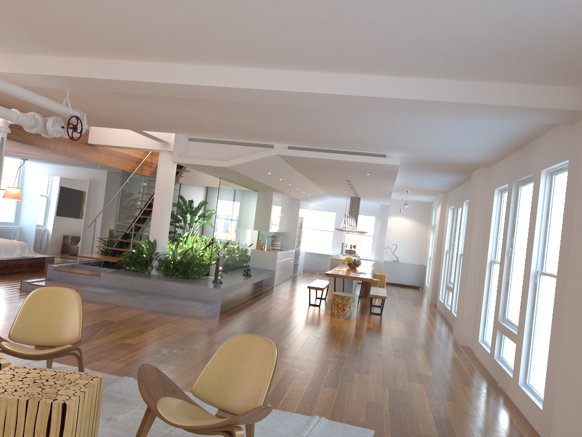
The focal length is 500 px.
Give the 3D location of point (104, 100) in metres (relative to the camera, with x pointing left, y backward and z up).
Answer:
(2.17, -5.86, 1.37)

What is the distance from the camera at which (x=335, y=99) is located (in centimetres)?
433

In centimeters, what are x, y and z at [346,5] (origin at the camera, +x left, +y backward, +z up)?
(-32, -289, 122)

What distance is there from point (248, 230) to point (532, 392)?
26.7 feet

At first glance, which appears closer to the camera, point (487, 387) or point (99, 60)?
point (99, 60)

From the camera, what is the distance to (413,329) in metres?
8.53

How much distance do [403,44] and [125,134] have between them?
685 cm

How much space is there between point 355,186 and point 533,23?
8456 millimetres

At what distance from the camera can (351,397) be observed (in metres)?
4.65

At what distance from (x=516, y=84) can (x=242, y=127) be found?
3593mm

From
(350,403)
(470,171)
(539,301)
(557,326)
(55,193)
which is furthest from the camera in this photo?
(55,193)

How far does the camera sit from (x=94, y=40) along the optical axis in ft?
13.2

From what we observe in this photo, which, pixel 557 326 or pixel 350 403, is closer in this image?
pixel 557 326

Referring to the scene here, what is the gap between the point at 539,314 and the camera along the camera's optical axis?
15.8ft

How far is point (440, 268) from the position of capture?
12.0 meters

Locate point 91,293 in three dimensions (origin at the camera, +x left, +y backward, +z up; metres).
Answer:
(3.08, -7.79, -1.16)

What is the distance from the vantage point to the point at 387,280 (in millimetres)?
15872

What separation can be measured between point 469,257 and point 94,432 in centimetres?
618

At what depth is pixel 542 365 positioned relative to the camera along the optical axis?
4580 mm

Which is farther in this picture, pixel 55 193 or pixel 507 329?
pixel 55 193

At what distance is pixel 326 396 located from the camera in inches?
181

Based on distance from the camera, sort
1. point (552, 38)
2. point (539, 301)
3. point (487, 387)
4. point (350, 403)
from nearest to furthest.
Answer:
1. point (552, 38)
2. point (350, 403)
3. point (539, 301)
4. point (487, 387)

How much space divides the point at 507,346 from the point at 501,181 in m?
2.16
